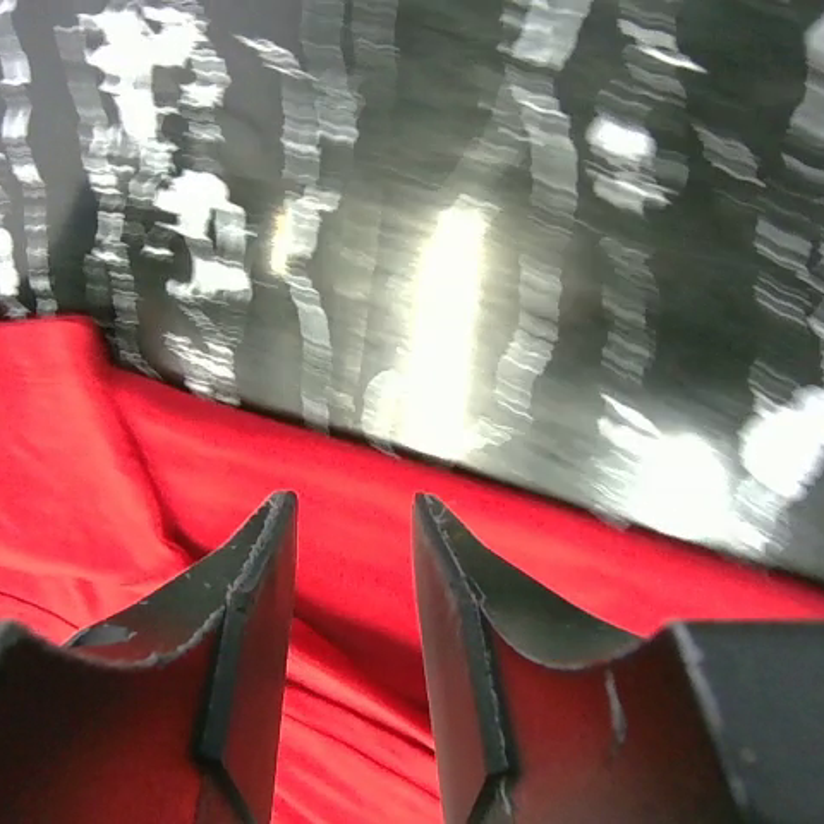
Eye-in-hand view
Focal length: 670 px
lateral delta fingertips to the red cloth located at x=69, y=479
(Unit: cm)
Left: 12.3 centimetres.

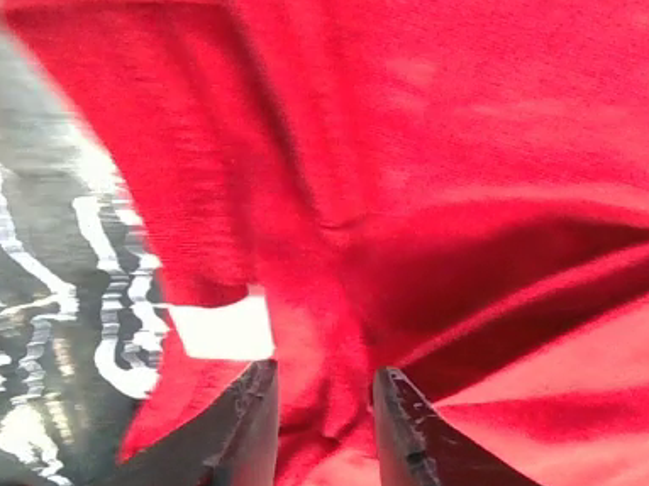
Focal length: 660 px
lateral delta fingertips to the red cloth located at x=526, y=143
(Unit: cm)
Right: 4.2 centimetres.

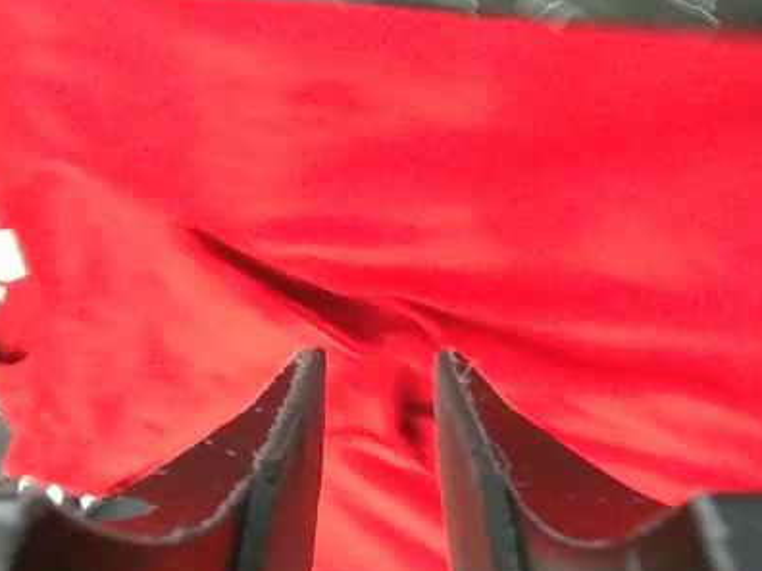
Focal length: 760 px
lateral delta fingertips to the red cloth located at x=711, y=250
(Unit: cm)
Right: 8.8 centimetres.

